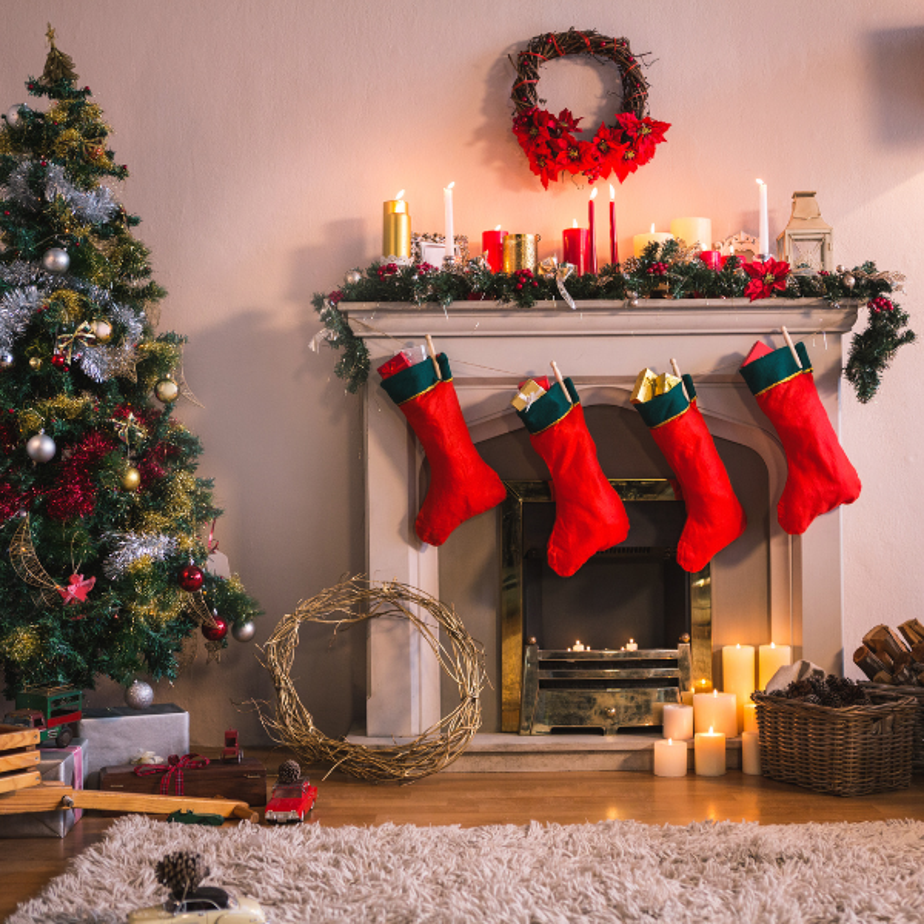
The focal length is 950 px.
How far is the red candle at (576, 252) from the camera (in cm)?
302.3
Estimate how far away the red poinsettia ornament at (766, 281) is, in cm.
290.4
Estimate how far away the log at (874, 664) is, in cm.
296.7
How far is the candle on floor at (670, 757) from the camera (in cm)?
280.7
